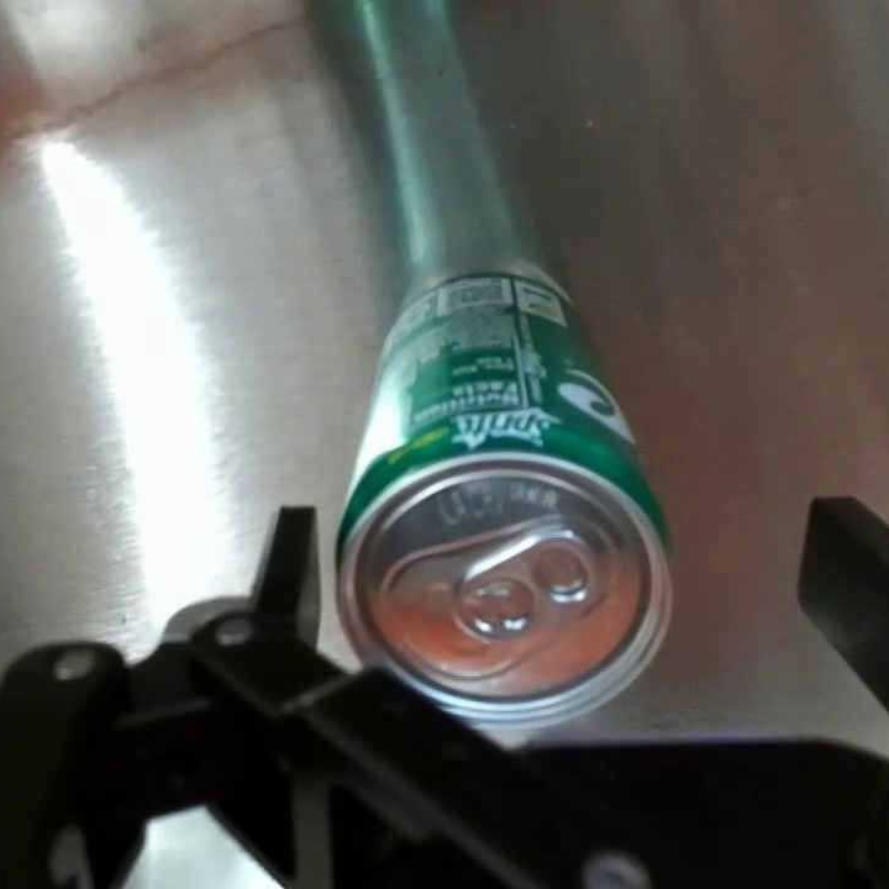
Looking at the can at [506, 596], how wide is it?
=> About 0.047 m
